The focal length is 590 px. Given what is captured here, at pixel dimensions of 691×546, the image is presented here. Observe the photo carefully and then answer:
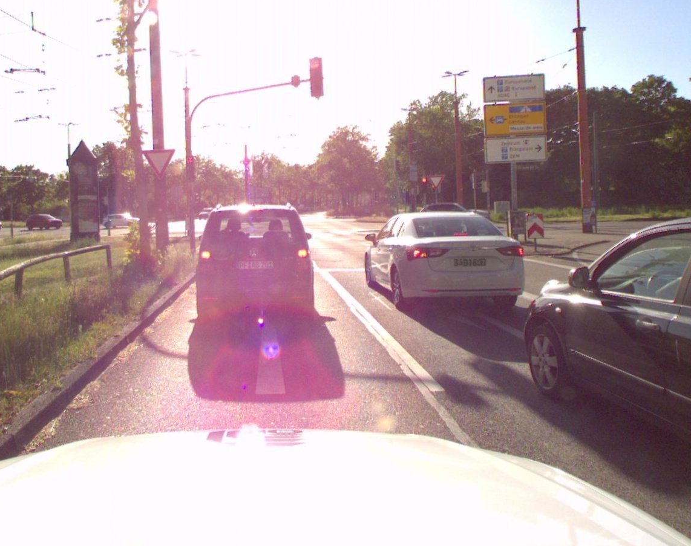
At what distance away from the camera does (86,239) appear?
24832mm

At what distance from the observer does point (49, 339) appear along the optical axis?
589 centimetres

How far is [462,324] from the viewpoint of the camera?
8.09m

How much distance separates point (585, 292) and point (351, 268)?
10916 millimetres

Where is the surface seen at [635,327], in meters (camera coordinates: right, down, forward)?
(1.74, 0.31, 4.07)

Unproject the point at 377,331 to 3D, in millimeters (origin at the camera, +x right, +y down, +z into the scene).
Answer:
(325, 694, 7534)

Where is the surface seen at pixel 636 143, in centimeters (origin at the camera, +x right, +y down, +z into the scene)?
(2856, -1325, 6408)

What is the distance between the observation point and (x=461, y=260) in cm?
862

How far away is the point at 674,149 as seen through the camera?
65877 millimetres

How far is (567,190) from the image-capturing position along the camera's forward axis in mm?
69180

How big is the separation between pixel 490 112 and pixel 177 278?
51.3ft

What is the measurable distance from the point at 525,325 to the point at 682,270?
6.01 ft

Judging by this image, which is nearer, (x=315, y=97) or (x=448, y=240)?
(x=448, y=240)

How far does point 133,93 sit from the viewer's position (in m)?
11.5

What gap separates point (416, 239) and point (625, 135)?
206ft

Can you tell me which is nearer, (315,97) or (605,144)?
(315,97)

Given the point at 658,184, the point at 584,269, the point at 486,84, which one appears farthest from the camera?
the point at 658,184

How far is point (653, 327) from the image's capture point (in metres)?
3.89

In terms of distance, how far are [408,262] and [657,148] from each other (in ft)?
218

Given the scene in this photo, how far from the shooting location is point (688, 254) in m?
3.77

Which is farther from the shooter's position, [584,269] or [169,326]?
[169,326]

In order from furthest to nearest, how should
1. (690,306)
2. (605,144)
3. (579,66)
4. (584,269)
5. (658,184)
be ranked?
1. (658,184)
2. (605,144)
3. (579,66)
4. (584,269)
5. (690,306)

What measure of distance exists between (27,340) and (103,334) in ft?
2.62
